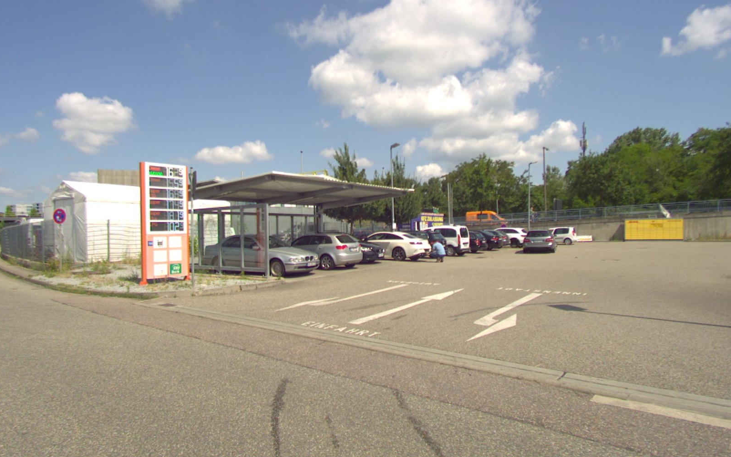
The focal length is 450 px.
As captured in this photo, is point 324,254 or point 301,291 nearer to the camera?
point 301,291

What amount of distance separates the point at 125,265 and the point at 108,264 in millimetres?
697

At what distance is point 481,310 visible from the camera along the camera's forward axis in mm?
8752

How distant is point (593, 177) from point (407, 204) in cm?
2478

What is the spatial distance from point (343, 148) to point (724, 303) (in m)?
23.5

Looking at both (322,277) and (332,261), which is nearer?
(322,277)

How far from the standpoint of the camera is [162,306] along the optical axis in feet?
33.9

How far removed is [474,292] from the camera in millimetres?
11279

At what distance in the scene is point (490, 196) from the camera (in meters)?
53.6

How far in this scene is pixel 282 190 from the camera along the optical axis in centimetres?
1744

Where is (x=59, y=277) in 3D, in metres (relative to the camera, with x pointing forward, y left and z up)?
(16.31, 11.44, -1.75)

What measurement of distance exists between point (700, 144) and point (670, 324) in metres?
92.9

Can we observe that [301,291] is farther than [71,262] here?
No

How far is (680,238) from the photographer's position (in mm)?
42995

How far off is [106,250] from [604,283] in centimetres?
1977

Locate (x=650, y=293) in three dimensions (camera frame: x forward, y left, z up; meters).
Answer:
(10.36, -6.22, -1.38)

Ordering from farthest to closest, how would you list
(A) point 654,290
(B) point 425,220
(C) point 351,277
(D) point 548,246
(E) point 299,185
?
(B) point 425,220
(D) point 548,246
(E) point 299,185
(C) point 351,277
(A) point 654,290

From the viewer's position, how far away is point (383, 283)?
44.5 feet

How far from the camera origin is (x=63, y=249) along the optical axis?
68.7ft

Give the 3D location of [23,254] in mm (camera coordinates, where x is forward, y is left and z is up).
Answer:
(23381, 18389, -1337)

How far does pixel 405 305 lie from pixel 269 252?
6.29 meters

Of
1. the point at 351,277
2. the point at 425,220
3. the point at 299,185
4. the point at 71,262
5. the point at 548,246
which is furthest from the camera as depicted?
the point at 425,220

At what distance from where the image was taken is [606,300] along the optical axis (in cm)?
959
